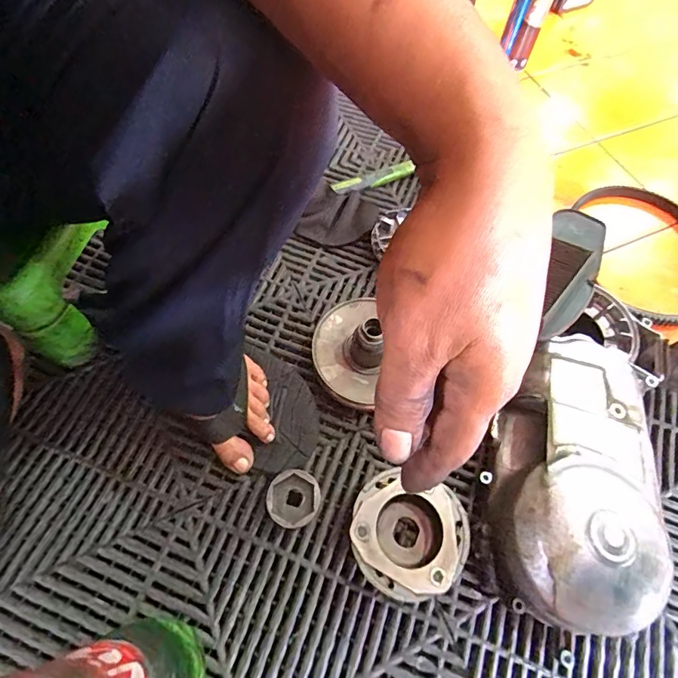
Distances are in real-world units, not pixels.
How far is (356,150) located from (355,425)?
462 millimetres

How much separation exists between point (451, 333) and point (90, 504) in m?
0.49

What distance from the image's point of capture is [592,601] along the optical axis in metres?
0.40

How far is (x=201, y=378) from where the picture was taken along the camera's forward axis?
18.53 inches

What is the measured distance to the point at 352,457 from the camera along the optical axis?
532 millimetres

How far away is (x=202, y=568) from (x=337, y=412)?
0.20 meters

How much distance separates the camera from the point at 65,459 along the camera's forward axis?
525 mm

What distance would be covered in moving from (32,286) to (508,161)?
48.3cm

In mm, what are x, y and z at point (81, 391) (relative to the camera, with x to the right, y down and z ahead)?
(-307, 59, 561)

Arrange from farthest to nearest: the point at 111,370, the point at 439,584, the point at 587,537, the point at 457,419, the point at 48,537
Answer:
the point at 111,370 → the point at 48,537 → the point at 439,584 → the point at 587,537 → the point at 457,419

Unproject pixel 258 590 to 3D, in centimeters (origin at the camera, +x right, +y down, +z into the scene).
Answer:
(-7.8, 24.3, 48.0)

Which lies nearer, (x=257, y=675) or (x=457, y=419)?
(x=457, y=419)

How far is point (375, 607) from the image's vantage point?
47.9cm

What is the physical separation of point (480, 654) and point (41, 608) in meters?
0.42

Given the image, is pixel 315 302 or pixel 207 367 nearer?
pixel 207 367

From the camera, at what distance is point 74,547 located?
49.0 centimetres

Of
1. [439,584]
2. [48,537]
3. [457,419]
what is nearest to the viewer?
[457,419]

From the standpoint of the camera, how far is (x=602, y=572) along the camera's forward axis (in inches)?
15.61

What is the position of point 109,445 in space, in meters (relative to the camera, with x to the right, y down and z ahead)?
(-0.257, 0.115, 0.531)

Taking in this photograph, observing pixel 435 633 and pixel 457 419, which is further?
pixel 435 633

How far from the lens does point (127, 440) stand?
20.98 inches

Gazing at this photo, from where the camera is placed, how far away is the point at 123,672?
11.98 inches

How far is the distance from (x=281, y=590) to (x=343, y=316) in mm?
296
